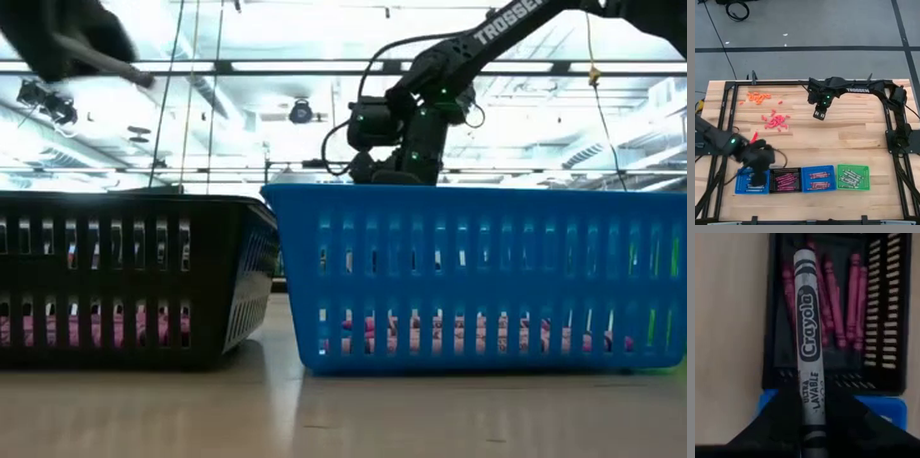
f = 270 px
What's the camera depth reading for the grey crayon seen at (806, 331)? ~9.6 centimetres
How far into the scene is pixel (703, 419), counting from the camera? ~23.1 centimetres
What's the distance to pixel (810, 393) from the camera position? ~8.8 centimetres
